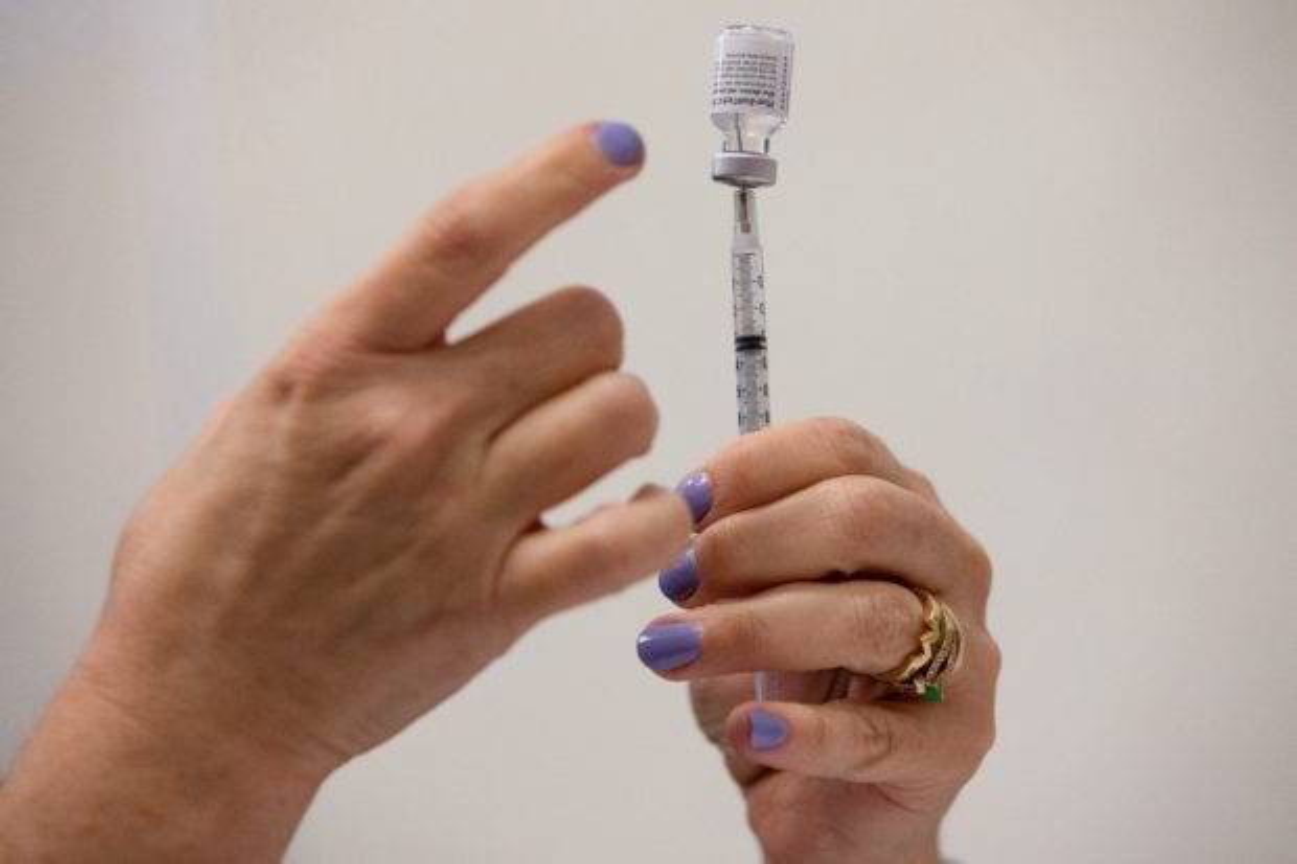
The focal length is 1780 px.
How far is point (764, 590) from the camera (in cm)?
39.6
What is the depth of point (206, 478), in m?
0.319
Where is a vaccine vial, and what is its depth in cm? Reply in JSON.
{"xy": [749, 101], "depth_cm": 39.3}
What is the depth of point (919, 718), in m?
0.412
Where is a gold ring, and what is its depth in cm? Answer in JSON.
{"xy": [929, 653], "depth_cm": 40.4}
